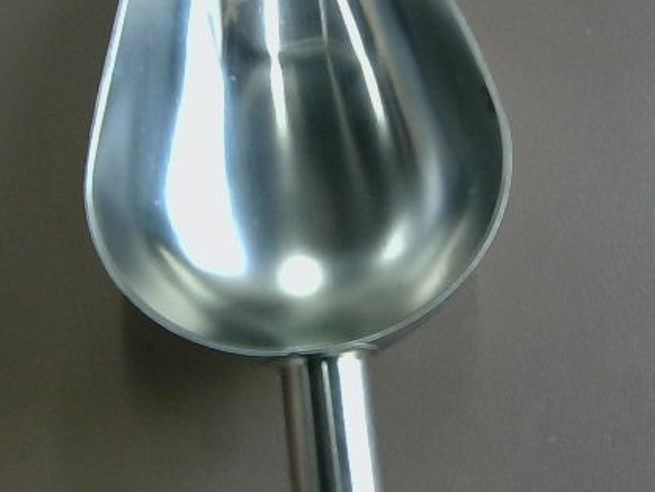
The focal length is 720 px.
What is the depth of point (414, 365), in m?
0.192
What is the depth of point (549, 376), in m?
0.189
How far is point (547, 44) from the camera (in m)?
0.212
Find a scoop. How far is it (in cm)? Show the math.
Position in the image: (301, 157)
Edge pixels: (86, 168), (481, 253)
Span in the image = √((481 - 86)² + (253 - 168)²) = 404 px
True span ≈ 9.8 cm
Depth = focal length · true span / span in the image = 720 · 9.8 / 404 = 17.5 cm
